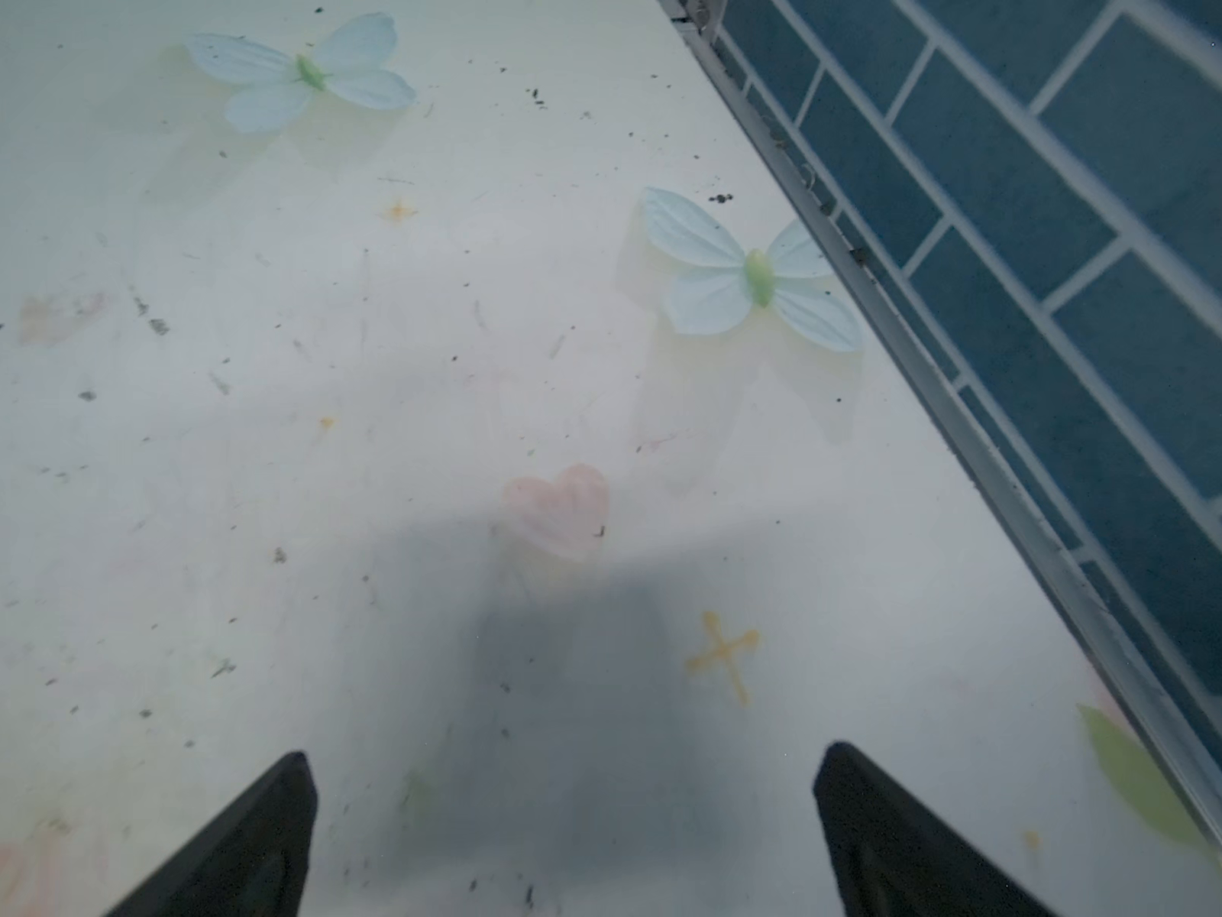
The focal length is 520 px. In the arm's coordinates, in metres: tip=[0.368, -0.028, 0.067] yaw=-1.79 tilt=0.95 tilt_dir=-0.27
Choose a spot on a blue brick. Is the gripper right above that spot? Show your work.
Blue brick: at (1029, 215)
Where the gripper would land: (545, 768)
Gap right in the image ≈ 0.221 m
Gap up in the image ≈ 0.213 m
Image right, in the arm's axes = (cos(yaw), sin(yaw)) = (cos(-1.79), sin(-1.79)) = (-0.217, -0.976)
Image up, in the arm's axes = (-sin(yaw), cos(yaw)) = (0.976, -0.217)
Move = gap right × image right + gap up × image up = 0.221 × (-0.217, -0.976) + 0.213 × (0.976, -0.217) = (0.160, -0.262) m
New position = tip + move = (0.368, -0.028) + (0.160, -0.262) = (0.528, -0.290) m
Distance to move = √(0.160² + (-0.262)²) = 0.307 m
Lined up (within 0.02 m)? 0.307 ≥ 0.02, so no
